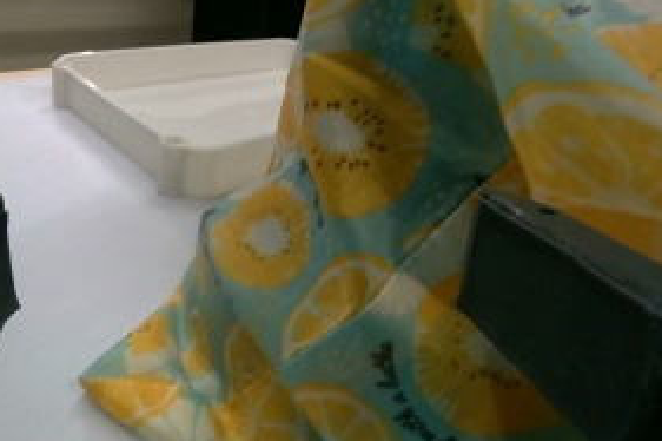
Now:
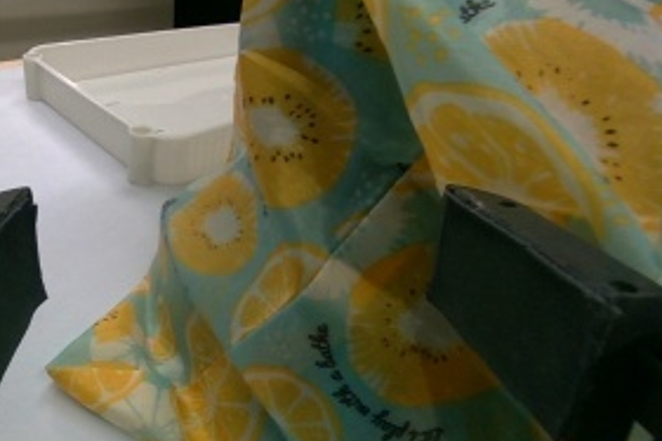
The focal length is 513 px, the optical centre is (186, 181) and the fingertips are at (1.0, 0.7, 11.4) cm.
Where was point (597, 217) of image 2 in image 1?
out of view
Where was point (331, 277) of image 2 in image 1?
[396, 291]
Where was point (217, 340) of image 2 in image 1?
[265, 356]
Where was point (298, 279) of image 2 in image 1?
[360, 293]
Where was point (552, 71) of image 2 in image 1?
out of view
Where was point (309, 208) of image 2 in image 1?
[375, 218]
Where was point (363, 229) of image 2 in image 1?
[434, 242]
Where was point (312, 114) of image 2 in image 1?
[380, 120]
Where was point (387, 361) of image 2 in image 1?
[455, 385]
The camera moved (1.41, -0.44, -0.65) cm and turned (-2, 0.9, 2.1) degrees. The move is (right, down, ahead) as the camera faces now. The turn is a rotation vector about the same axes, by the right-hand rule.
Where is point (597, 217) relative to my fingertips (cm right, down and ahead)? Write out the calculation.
Match in image 1: out of view, so can't triangulate
Depth ≈ 8.3 cm
Right of the camera = (x - centre x) * depth / focal length = (597 - 186) * 8.3 / 513 = 6.6 cm
Down from the camera = (y - centre y) * depth / focal length = (217 - 181) * 8.3 / 513 = 0.6 cm
Offset = (right, down, depth) - fingertips = (6.6, 0.6, 8.3) - (1.0, 0.7, 11.4) = (5.6, -0.1, -3.1) cm
Between the fingers? no
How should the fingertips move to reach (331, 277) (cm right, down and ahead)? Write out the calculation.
Match in image 1: (396, 291)
Lens distortion: small
Corrected for the turn = (396, 291) rotated by (2, -0.9, -2.1) degrees = (389, 264)
Shift in x = 389 - 331 = 58 px
Pixels from centre = 389 - 186 = 203 px
Depth = (focal length * move right - pixels from centre * move ahead) / shift = (513 * 1.41 - 203 * (-0.65)) / 58 = (723.33 - (-131.95)) / 58 = 855.28 / 58 = 14.7 cm
Right of the camera = (x - centre x) * depth / focal length = (331 - 186) * 14.7 / 513 = 4.2 cm
Down from the camera = (y - centre y) * depth / focal length = (277 - 181) * 14.7 / 513 = 2.8 cm
Offset = (right, down, depth) - fingertips = (4.2, 2.8, 14.7) - (1.0, 0.7, 11.4) = (3.2, 2.1, 3.3) cm
Between the fingers? no
